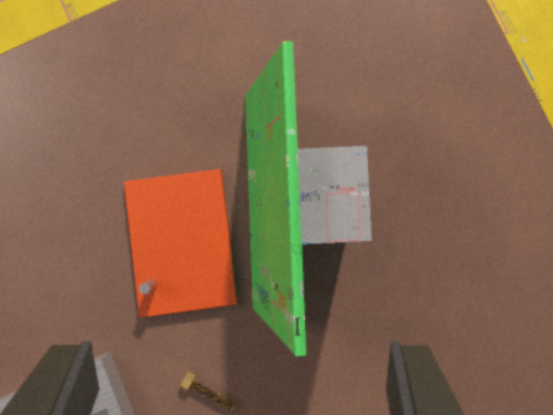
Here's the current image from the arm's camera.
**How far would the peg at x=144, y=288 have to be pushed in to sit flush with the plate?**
around 2.1 centimeters

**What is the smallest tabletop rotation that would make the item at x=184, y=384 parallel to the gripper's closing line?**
around 29 degrees

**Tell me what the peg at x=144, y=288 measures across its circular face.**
around 0.6 centimeters

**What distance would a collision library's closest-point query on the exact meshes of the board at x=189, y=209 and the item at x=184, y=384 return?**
around 3.6 centimeters

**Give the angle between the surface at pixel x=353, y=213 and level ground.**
around 0 degrees

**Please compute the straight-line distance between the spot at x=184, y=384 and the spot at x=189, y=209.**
around 10.5 centimeters

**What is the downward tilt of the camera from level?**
around 89 degrees

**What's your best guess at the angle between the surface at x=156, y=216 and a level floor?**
around 0 degrees

